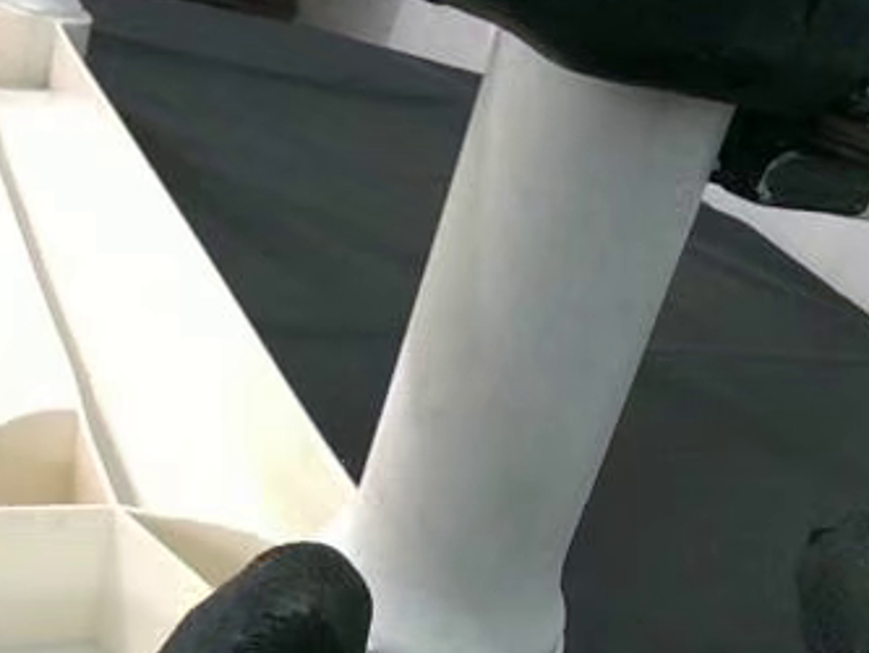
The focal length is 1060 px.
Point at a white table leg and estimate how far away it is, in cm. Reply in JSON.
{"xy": [580, 173], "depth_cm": 15.0}
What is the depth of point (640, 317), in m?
0.169
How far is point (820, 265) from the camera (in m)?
0.771
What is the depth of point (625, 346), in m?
0.169
